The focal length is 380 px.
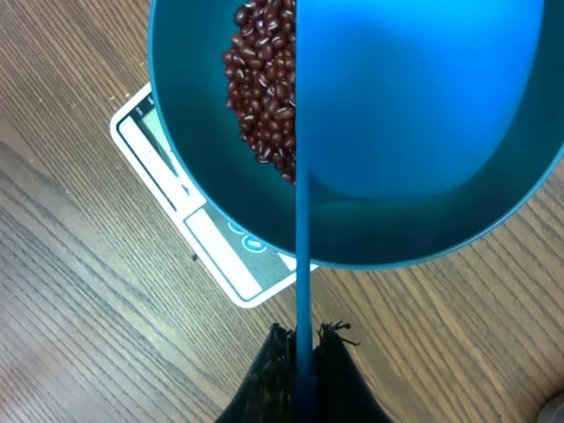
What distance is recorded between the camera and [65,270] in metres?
0.287

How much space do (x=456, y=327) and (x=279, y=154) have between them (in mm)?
167

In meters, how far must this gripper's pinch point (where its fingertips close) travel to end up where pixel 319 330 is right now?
0.175

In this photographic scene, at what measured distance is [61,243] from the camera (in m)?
0.284

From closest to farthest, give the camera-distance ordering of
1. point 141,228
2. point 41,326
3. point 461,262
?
1. point 461,262
2. point 141,228
3. point 41,326

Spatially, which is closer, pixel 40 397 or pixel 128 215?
pixel 128 215

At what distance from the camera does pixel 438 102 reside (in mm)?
170

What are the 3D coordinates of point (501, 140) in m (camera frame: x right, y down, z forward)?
(0.097, -0.032, 0.160)

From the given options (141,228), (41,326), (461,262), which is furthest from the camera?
(41,326)

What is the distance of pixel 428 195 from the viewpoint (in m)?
0.178

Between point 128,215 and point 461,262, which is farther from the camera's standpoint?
point 128,215

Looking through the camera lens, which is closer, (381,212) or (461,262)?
(381,212)

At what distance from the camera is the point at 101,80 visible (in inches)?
10.38

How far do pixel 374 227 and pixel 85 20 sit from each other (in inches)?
9.18

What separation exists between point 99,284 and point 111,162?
0.289ft

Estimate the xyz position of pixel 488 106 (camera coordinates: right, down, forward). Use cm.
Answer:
(9.2, -4.7, 16.1)

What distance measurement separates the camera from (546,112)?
14.1 cm

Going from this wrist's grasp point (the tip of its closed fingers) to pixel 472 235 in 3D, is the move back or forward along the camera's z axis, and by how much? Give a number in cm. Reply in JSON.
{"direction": "forward", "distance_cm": 4.4}

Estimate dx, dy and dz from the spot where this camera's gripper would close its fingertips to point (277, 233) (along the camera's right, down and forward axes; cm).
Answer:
(-1.0, -2.5, 6.8)

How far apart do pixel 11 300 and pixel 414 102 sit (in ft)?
1.019

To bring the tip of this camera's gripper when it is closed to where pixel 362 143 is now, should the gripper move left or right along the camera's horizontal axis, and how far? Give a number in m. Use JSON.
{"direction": "right", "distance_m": 0.031}

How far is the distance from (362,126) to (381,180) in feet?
0.092

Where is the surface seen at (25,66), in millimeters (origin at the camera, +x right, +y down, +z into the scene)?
(-173, -98, 271)

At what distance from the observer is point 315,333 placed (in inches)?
10.34

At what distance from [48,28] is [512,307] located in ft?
1.179

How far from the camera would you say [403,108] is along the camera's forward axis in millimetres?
176

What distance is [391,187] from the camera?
184mm
